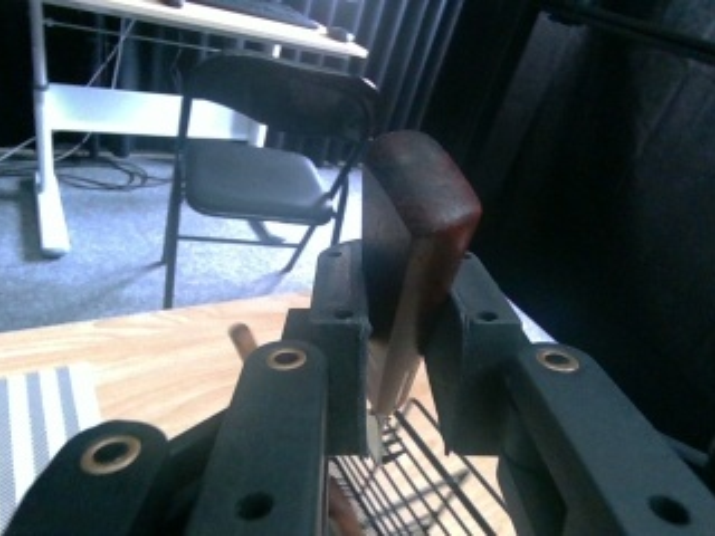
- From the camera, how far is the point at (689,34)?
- 112.5 centimeters
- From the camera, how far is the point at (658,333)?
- 123.1 centimeters
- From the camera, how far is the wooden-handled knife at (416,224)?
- 7.1 centimeters
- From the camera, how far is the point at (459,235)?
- 7.2 centimeters
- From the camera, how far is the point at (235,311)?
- 54.9 centimeters
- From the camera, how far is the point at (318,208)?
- 120.8 centimeters
